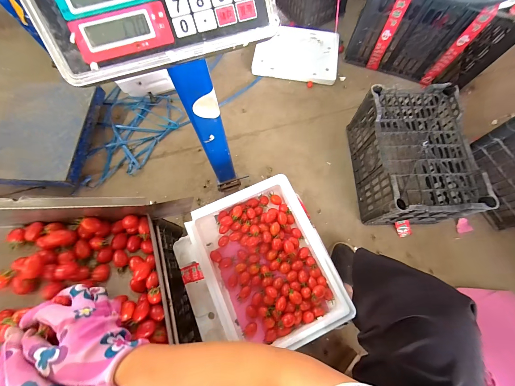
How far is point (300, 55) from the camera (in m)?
0.98
